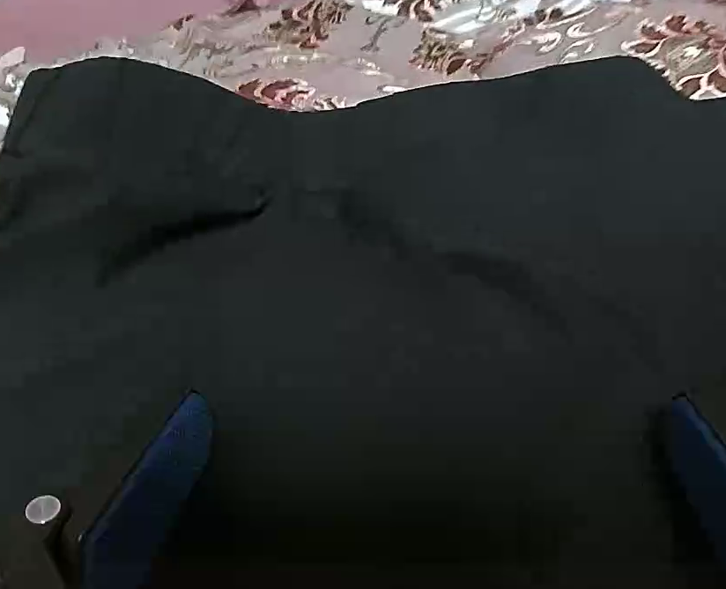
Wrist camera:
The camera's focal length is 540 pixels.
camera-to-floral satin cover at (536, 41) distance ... 518 millimetres
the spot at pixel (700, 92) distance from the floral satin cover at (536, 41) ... 208 millimetres
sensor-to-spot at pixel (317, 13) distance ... 746 millimetres
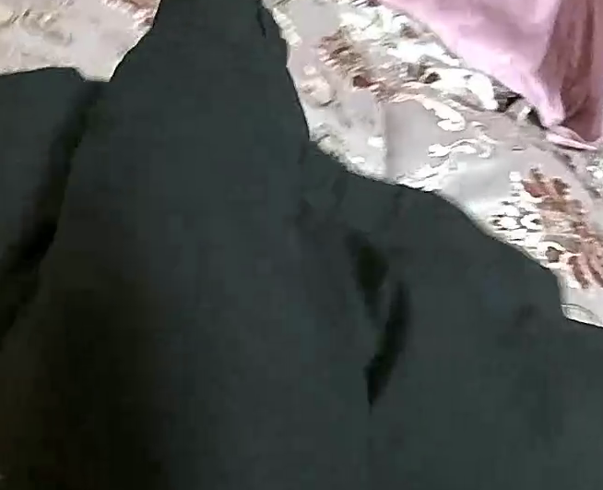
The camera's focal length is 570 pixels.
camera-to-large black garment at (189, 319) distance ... 99 millimetres
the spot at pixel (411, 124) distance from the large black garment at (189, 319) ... 516 millimetres
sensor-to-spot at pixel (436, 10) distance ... 1111 millimetres
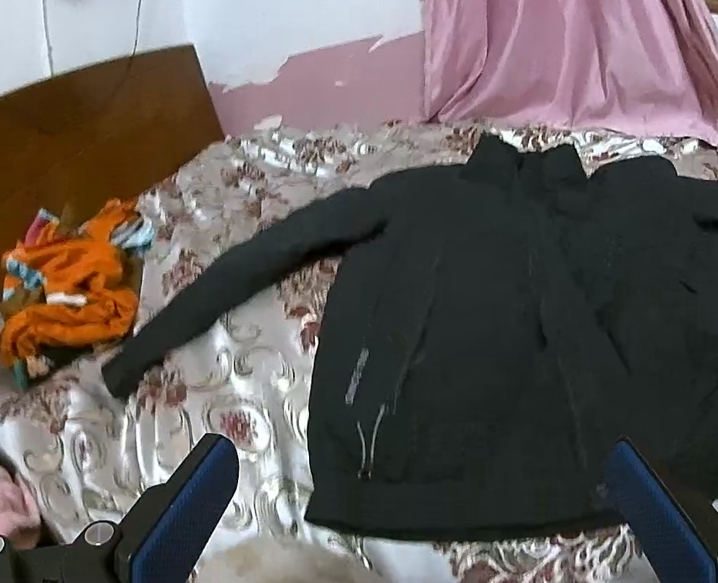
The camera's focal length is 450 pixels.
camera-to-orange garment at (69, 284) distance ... 655 millimetres
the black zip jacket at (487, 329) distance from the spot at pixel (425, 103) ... 1127 millimetres
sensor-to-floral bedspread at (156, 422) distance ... 425 millimetres
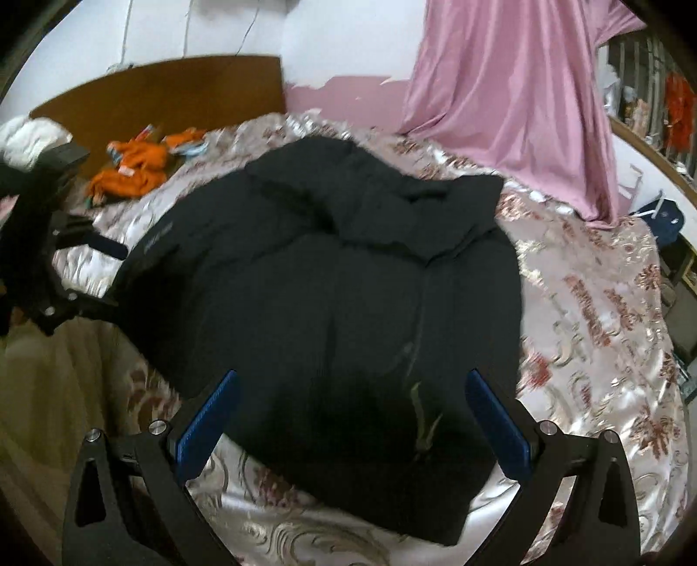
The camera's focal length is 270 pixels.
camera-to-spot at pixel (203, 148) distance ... 825 millimetres
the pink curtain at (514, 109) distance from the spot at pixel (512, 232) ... 940 millimetres
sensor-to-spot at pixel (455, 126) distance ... 1001 millimetres
